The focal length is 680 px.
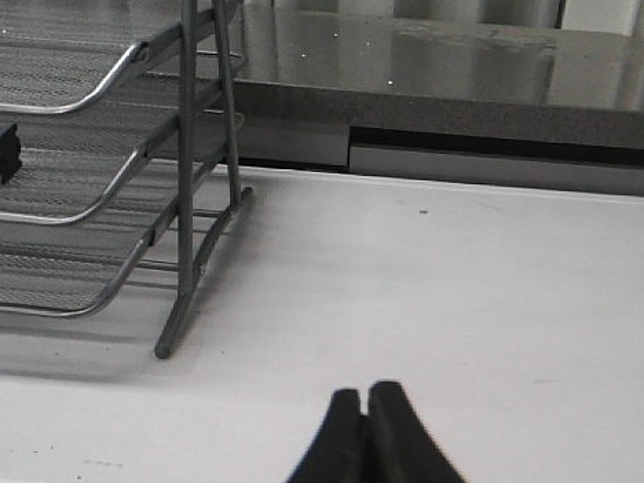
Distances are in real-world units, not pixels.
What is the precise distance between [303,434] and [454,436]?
8.7cm

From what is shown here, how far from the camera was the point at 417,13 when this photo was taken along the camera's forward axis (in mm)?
1277

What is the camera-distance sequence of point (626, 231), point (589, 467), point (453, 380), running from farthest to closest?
point (626, 231) → point (453, 380) → point (589, 467)

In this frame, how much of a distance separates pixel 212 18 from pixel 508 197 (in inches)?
14.29

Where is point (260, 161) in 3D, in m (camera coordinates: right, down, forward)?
(-0.068, -0.089, 0.762)

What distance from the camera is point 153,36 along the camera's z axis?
1.289ft

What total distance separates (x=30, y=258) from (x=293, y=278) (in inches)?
7.76

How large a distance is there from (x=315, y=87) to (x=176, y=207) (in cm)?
29.4

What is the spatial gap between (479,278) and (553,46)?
0.63 m

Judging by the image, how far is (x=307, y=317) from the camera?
49.1cm

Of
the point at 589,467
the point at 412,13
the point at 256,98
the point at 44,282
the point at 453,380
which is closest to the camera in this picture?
the point at 589,467

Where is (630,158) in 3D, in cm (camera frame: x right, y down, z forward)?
(33.7, -9.0, 72.6)

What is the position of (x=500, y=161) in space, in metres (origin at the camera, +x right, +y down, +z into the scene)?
(0.194, -0.087, 0.731)

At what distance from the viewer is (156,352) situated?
0.44 m

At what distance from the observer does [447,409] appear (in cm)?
40.5

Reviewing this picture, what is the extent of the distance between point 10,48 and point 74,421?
266 millimetres

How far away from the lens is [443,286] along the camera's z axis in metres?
0.54

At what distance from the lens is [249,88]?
72.7cm

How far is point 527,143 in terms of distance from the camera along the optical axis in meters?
0.73

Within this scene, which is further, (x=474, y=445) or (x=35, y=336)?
(x=35, y=336)

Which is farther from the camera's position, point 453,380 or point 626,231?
point 626,231

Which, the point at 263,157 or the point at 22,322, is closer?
the point at 22,322

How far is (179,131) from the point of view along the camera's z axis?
0.46 meters
